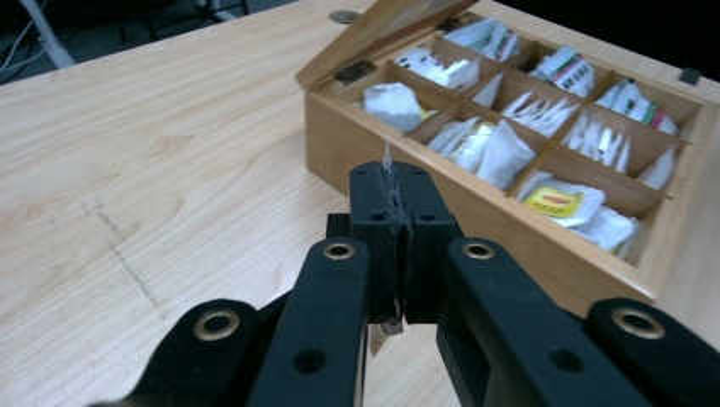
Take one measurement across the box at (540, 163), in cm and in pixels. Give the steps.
True size ~ 23.6 cm
Endpoints: (304, 68), (682, 221)
Size in the image = sqrt((682 - 304)**2 + (221 - 68)**2) = 408 px
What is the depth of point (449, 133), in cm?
23.9
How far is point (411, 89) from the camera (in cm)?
28.7
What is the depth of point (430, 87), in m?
0.277
